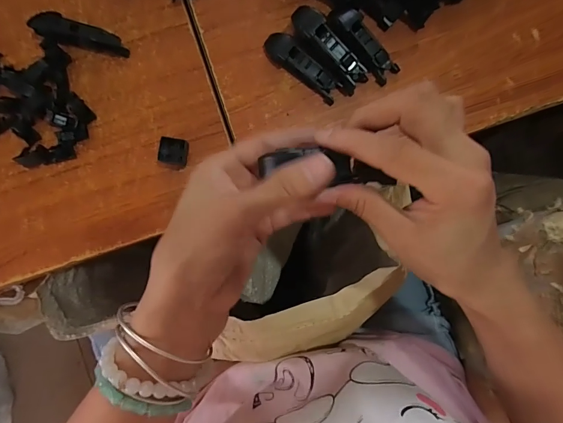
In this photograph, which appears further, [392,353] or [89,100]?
[392,353]

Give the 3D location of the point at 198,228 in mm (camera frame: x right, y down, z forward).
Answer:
(-40, 8, 175)

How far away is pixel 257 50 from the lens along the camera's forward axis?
29.6 centimetres

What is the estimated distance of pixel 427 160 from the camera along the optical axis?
16.7 centimetres

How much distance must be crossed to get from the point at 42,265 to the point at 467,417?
377 mm

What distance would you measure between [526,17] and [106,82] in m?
0.36

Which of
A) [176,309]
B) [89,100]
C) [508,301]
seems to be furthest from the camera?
[89,100]

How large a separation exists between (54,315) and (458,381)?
39.6cm

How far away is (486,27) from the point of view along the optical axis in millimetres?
306

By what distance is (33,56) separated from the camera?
286 mm

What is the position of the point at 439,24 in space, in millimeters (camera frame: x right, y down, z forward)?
(135, -160, 307)

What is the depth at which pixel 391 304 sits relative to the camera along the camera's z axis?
0.41 m

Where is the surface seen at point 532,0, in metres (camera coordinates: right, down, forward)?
(0.212, -0.178, 0.303)

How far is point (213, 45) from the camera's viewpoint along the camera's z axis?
0.29 meters

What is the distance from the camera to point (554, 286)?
284mm

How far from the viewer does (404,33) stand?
0.30m

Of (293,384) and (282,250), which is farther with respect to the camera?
(282,250)

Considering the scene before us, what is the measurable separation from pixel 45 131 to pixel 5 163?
0.138 feet

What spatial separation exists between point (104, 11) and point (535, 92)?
0.37 metres

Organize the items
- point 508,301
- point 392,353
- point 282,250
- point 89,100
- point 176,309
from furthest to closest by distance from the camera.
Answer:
1. point 282,250
2. point 392,353
3. point 89,100
4. point 508,301
5. point 176,309

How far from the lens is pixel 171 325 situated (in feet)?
0.60

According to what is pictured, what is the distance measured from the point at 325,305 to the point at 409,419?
0.330 feet

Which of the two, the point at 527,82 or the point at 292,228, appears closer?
the point at 527,82
